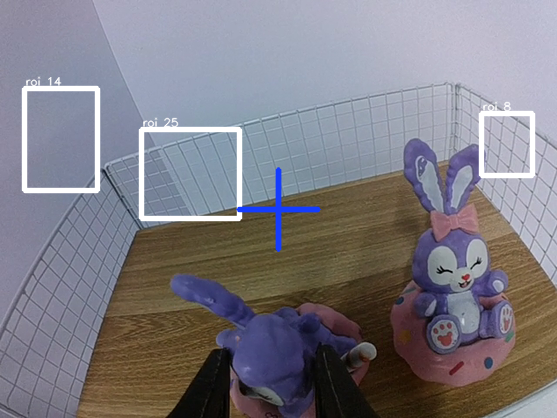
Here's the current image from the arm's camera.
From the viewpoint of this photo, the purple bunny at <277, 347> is 8 centimetres away.
